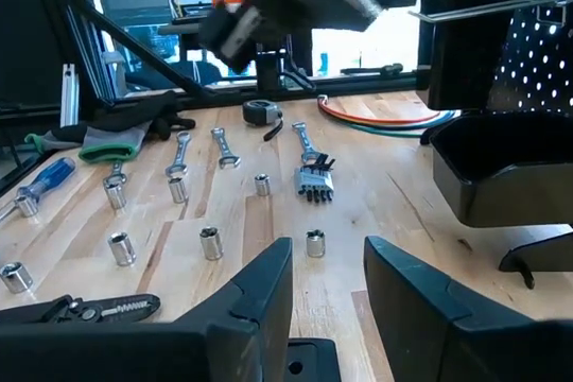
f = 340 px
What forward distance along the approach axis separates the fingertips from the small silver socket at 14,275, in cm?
Roughly 14.8 centimeters ahead of the tips.
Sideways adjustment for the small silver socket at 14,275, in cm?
My estimate is 25.1 centimeters left.
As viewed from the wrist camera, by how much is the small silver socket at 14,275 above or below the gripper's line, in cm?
Target offset 11.0 centimeters down.
